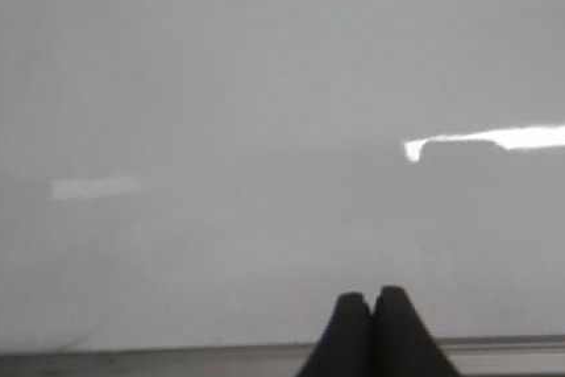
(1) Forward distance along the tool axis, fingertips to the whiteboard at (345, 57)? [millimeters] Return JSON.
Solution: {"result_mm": 200}
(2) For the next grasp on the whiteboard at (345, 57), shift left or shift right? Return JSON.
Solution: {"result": "left"}
